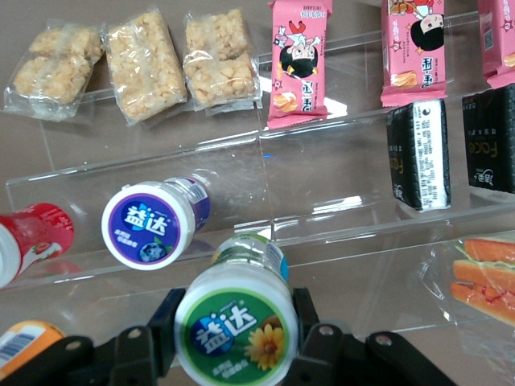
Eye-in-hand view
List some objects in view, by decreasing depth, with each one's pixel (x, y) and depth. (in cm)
- clear plastic display rack: [368, 260]; 35.6 cm
- packaged sandwich: [145, 67]; 30.8 cm
- packaged sandwich: [50, 81]; 30.0 cm
- packaged sandwich: [220, 65]; 29.8 cm
- pink snack packet: [299, 26]; 27.1 cm
- pink snack packet: [414, 50]; 27.0 cm
- packaged sandwich: [488, 117]; 21.6 cm
- packaged sandwich: [417, 132]; 20.4 cm
- packaged sandwich: [485, 281]; 18.4 cm

